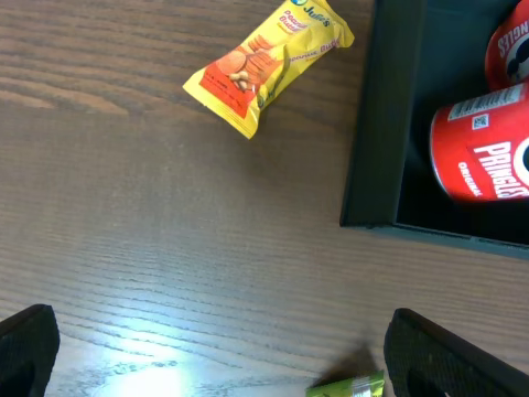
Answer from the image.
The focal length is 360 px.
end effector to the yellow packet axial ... 19 centimetres
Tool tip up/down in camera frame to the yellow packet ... up
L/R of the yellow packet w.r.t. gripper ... right
